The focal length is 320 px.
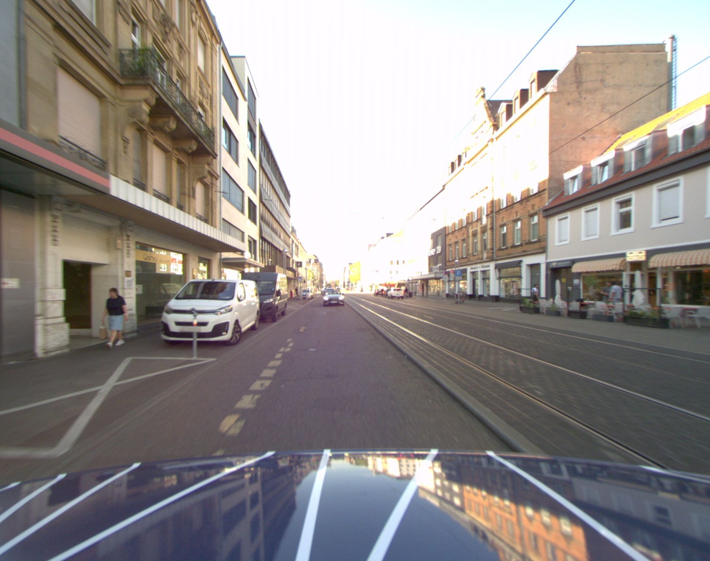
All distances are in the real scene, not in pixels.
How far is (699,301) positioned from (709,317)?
9.56 feet

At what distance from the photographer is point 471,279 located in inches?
1518

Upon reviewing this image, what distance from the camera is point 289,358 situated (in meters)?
7.44

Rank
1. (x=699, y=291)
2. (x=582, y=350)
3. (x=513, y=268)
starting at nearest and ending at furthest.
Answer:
1. (x=582, y=350)
2. (x=699, y=291)
3. (x=513, y=268)

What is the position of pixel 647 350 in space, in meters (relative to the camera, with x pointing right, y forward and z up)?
(7.02, 8.32, -1.73)

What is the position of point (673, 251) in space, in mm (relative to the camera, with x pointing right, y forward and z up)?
(15131, 16729, 1355)

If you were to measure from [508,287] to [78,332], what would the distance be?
1428 inches

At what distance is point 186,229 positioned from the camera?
33.1ft

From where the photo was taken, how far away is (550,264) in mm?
25323

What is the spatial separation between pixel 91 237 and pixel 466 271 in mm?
37799

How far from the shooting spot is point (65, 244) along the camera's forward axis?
7.49 meters

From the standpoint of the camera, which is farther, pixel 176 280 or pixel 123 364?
pixel 176 280

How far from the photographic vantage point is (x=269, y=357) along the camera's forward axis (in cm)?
761

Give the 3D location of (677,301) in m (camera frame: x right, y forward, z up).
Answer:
(16.05, 17.47, -1.08)

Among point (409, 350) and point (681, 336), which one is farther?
point (681, 336)

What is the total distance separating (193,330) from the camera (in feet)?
22.1

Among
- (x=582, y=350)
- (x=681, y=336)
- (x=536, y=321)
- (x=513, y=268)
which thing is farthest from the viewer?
(x=513, y=268)

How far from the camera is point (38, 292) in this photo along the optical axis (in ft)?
21.0

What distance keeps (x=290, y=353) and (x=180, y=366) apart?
265 cm

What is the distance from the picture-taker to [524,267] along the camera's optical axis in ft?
93.5

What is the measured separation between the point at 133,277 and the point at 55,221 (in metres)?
3.32

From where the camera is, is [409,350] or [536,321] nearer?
[409,350]

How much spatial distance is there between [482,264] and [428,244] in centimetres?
1973
